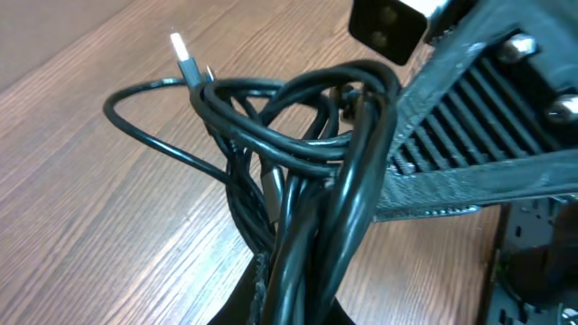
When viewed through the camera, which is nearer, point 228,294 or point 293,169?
point 293,169

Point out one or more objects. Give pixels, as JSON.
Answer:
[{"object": "cords", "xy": [307, 135]}]

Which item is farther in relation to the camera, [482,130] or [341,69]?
[341,69]

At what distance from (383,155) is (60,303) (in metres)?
0.408

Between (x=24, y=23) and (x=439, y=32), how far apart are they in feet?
1.920

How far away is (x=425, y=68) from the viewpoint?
3.37 inches

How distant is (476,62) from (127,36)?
0.601 m

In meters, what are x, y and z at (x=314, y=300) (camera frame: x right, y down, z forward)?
(0.006, 0.031, 0.066)

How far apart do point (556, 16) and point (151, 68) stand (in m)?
0.535

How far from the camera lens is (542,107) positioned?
0.078 metres

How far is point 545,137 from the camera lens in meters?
0.077

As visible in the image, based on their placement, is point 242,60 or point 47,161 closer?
point 47,161

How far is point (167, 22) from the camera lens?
0.554 m

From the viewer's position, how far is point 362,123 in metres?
0.079

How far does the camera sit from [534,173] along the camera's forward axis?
0.073 meters

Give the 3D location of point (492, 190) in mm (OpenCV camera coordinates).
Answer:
(52, 7, 75)

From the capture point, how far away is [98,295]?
1.082ft

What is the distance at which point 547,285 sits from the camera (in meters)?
0.277
